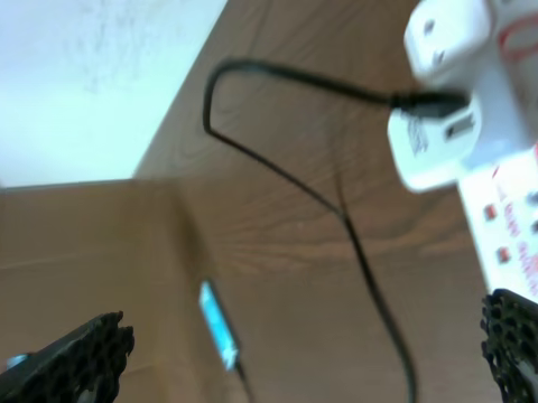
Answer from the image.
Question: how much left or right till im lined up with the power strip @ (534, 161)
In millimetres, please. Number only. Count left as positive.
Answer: -111

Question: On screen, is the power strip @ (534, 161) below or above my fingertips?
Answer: above

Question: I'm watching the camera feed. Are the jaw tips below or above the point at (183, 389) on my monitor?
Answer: above

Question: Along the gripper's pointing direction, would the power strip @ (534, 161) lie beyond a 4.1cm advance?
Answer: yep

